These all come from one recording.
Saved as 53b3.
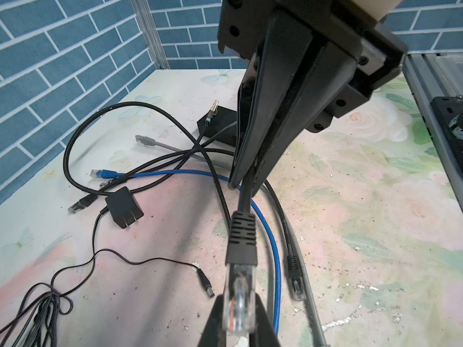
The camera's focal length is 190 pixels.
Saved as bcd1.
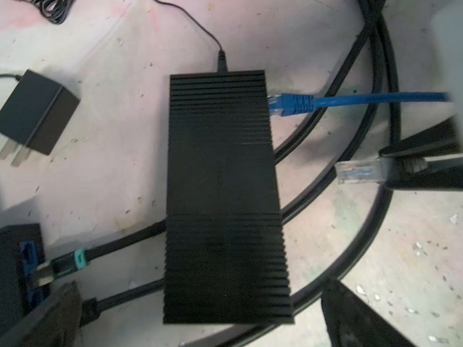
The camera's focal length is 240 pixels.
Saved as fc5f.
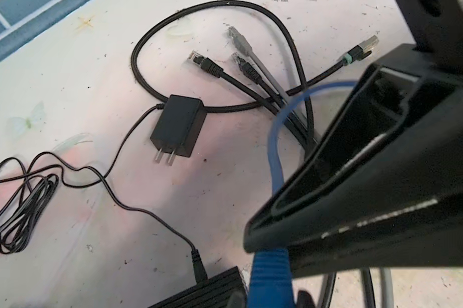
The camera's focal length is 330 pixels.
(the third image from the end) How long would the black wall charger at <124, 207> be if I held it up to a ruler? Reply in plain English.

Looks like 0.05 m.

